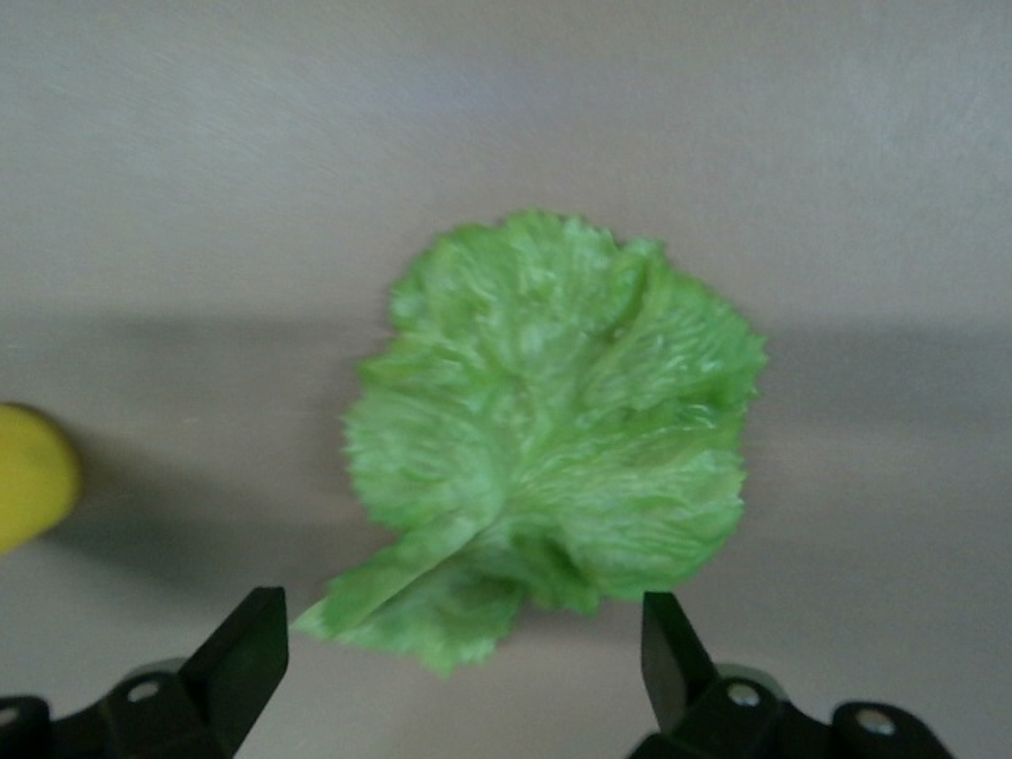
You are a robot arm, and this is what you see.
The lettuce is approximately 11.3 cm in width.
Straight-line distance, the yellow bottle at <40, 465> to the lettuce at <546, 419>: 15.9 cm.
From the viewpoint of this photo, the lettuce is 18.1 cm away.
